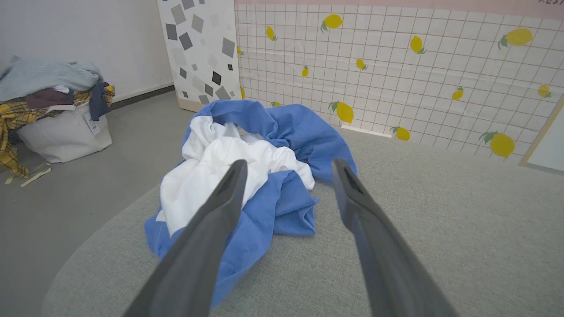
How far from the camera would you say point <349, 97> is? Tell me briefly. Seen from the camera, point <349, 97> lies at a depth of 94.8 cm.
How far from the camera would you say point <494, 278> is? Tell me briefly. Seen from the camera, point <494, 278> lies at a depth of 19.8 cm.
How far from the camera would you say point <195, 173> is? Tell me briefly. Seen from the camera, point <195, 173> lies at a depth of 23.8 cm.
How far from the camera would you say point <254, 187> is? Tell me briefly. Seen from the camera, point <254, 187> lies at a depth of 23.4 cm.
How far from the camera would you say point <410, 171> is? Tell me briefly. Seen from the camera, point <410, 171> lies at a depth of 34.6 cm.
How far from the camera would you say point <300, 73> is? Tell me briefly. Seen from the camera, point <300, 73> lies at a depth of 100.1 cm.
